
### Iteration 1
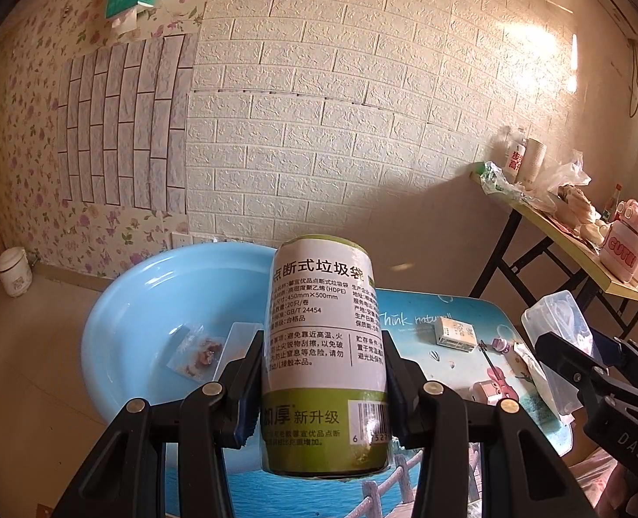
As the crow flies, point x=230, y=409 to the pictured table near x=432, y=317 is 40 centimeters.

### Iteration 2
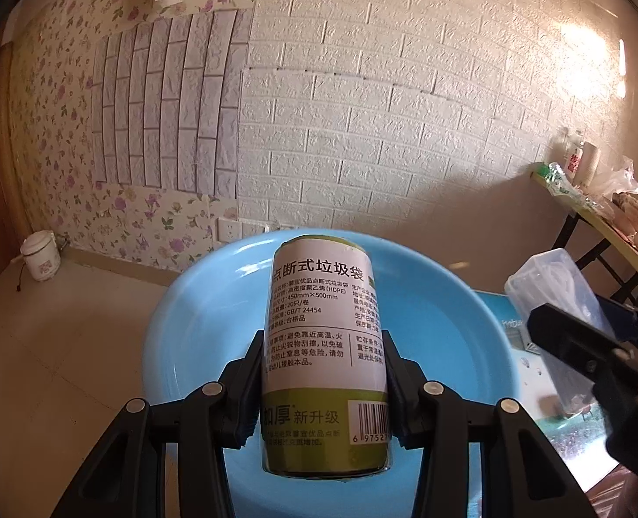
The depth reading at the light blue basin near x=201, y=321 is 18 centimeters.
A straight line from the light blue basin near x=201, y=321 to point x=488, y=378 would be 22 centimeters long.

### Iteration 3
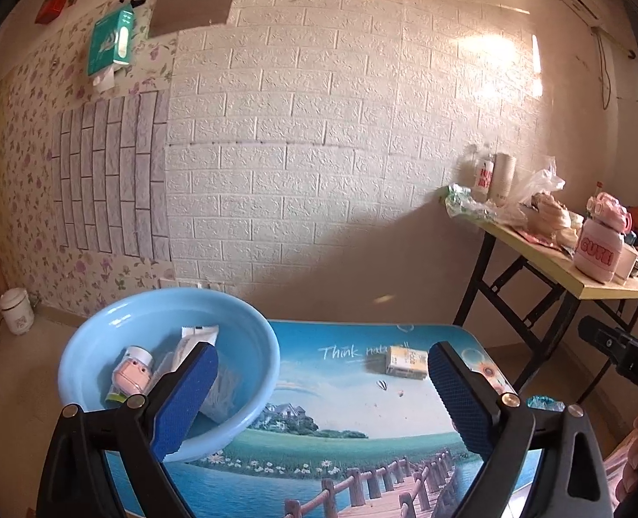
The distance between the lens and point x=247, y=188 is 77 centimeters.
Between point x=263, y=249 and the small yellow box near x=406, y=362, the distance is 61 centimeters.

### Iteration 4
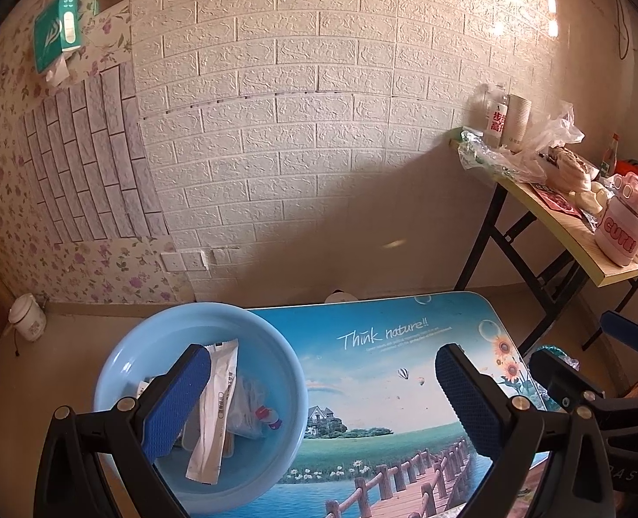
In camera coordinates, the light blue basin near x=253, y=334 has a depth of 31 centimeters.
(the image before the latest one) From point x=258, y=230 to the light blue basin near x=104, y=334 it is 61 centimeters.
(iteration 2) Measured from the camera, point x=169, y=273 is 101 centimeters away.
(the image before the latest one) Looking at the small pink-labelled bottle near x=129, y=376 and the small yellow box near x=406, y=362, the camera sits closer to the small pink-labelled bottle.
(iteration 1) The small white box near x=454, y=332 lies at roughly 35 centimeters from the camera.
